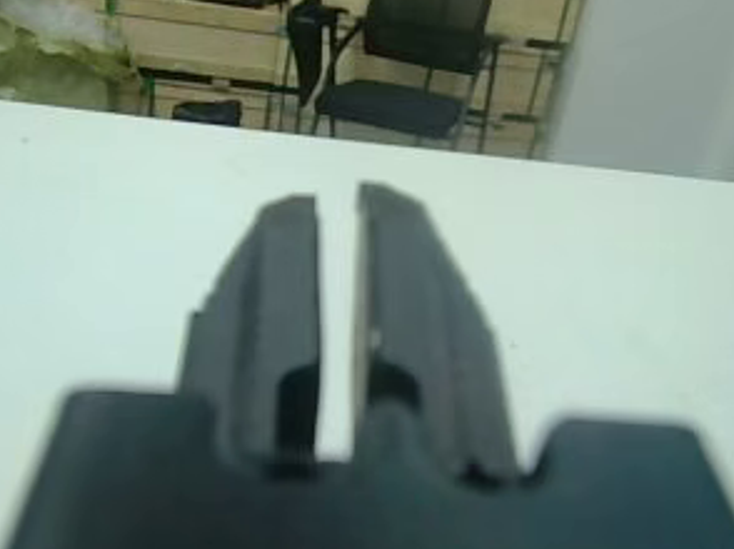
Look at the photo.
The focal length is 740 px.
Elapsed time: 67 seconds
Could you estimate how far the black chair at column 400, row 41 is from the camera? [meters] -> 2.40
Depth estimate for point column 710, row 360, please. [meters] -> 0.41
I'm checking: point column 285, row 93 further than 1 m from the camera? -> Yes.
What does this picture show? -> A dark two-jawed gripper reaches over a plain white surface, with a chair and light wooden boards or crates in the background.
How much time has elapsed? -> 67 seconds have elapsed.
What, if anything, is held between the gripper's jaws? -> The gripper isn't holding anything.
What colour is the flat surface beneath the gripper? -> It is white.
